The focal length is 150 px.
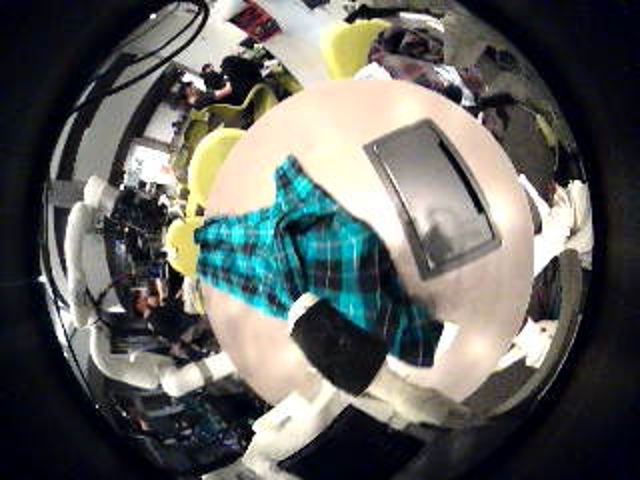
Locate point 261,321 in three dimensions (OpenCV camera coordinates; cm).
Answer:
(-12.6, 19.7, 30.8)

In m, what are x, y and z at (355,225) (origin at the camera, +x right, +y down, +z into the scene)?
(0.045, -0.013, 0.169)

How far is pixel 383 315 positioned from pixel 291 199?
233 millimetres

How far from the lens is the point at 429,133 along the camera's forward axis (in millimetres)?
171

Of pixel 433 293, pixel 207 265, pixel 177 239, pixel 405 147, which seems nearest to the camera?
pixel 433 293

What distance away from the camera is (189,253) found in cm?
86.0

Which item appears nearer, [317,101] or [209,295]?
[317,101]

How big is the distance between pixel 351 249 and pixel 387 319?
92mm

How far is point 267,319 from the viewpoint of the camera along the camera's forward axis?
29.9cm

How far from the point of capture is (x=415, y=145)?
183 millimetres

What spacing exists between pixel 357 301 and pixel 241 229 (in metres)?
0.26

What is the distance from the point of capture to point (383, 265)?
17.3 cm

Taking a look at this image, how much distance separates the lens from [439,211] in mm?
164

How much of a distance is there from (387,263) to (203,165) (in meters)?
0.81

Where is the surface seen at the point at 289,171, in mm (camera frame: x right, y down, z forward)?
(-54, -133, 290)

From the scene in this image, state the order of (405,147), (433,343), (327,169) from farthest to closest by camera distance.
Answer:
1. (327,169)
2. (405,147)
3. (433,343)

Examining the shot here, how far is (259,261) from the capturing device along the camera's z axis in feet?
0.93

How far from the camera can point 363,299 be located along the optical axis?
0.15m

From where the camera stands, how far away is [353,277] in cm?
18.3

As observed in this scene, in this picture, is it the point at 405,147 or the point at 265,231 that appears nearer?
the point at 405,147

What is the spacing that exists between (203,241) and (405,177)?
54.1 centimetres

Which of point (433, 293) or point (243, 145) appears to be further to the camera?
point (243, 145)
